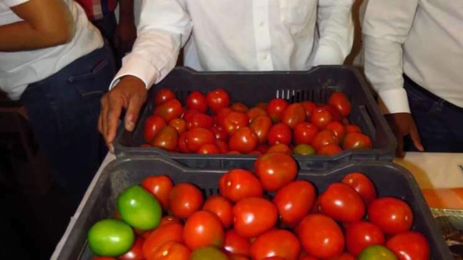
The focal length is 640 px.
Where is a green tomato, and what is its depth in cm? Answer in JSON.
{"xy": [139, 208], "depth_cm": 100.7}
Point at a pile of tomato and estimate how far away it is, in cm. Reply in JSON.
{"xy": [250, 126], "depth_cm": 123.0}
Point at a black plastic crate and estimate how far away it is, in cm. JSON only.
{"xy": [265, 93], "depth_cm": 134.0}
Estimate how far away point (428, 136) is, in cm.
145.5
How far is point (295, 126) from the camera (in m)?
1.22
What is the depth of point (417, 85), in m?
1.41
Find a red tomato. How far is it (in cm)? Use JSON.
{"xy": [342, 203], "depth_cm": 99.7}
